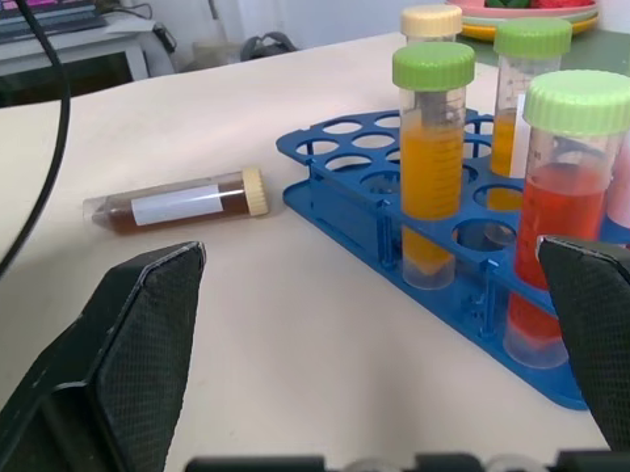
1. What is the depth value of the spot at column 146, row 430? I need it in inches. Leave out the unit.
2.8
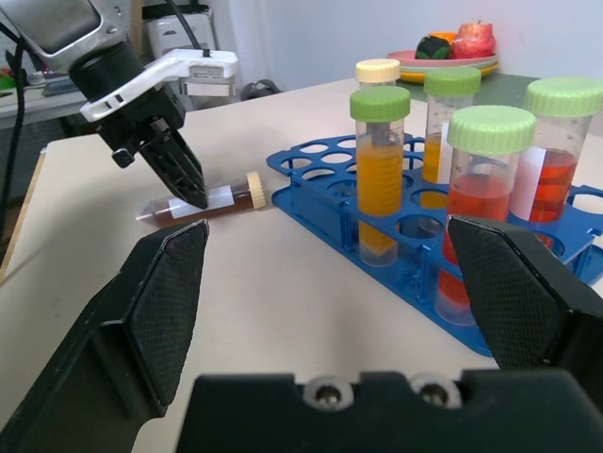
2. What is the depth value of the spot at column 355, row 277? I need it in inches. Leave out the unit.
9.8
